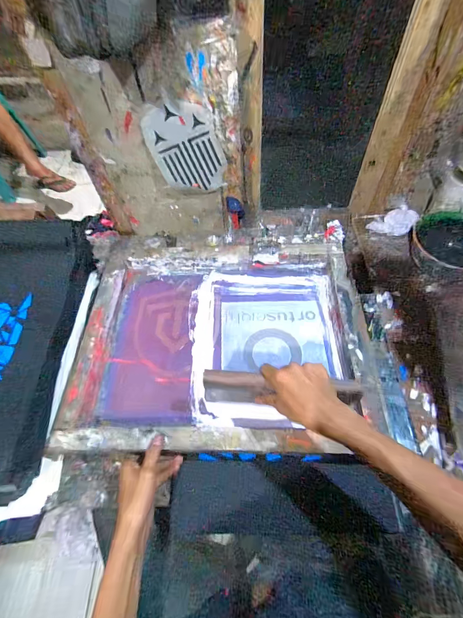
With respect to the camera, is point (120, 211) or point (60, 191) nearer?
point (120, 211)

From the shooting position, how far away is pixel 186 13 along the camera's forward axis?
0.526 m

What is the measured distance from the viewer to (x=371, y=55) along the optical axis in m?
0.774

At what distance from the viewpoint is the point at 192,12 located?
0.525 metres

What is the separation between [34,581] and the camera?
98.1 cm

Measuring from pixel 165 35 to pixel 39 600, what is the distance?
61.33 inches

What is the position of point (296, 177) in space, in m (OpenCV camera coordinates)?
(0.213, -0.429, 0.995)

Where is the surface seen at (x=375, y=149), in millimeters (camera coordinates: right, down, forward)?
(384, -423, 812)

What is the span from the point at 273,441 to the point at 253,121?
0.734 meters

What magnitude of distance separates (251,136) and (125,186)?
35.7 cm

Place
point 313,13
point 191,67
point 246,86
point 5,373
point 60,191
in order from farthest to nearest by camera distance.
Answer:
1. point 60,191
2. point 313,13
3. point 246,86
4. point 191,67
5. point 5,373

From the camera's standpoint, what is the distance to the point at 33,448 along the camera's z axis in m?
0.535

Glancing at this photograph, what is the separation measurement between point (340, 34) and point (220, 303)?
2.476ft

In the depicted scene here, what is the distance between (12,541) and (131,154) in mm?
1265

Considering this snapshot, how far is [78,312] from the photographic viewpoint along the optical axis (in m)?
0.690

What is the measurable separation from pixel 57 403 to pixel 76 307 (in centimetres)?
20.9

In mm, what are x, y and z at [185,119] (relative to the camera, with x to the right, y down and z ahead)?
(-102, -417, 671)

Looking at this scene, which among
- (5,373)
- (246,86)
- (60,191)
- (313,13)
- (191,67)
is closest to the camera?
(5,373)

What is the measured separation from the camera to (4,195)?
2.107 meters

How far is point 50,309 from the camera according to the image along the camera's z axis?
63.1 centimetres

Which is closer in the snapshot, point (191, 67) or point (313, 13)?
point (191, 67)

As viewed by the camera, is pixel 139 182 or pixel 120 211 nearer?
pixel 139 182

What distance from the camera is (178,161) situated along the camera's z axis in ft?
2.442
